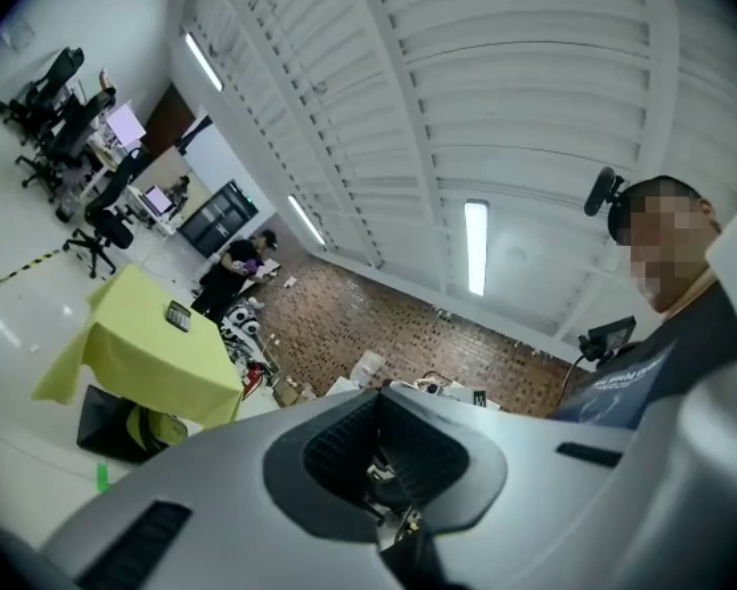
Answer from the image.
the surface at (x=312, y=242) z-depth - 192.9 in.
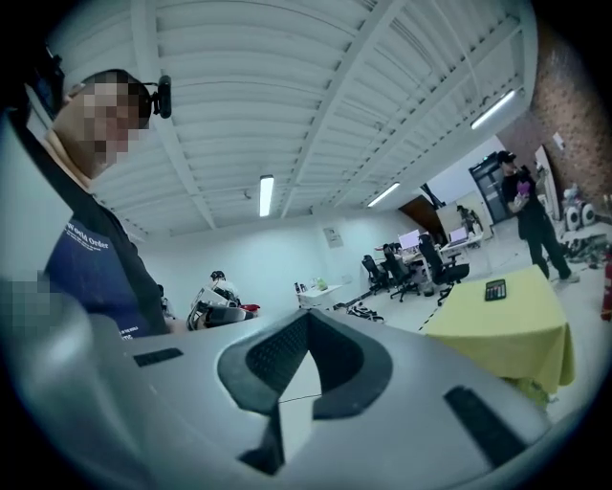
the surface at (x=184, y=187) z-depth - 74.0 in.
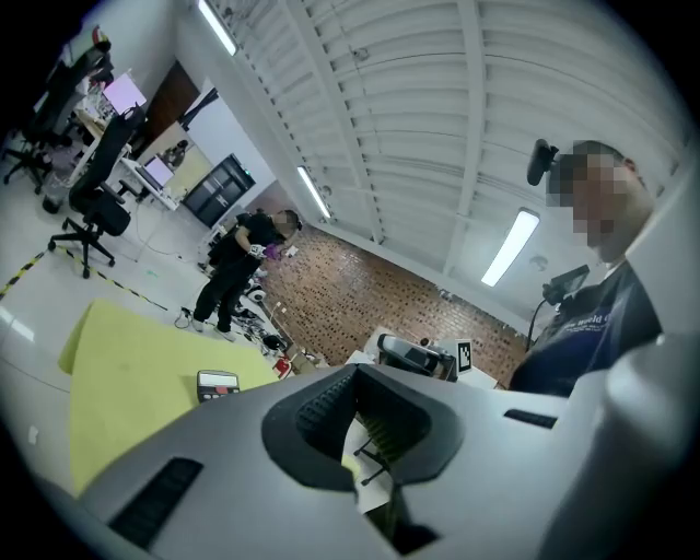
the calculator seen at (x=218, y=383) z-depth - 11.5 in.
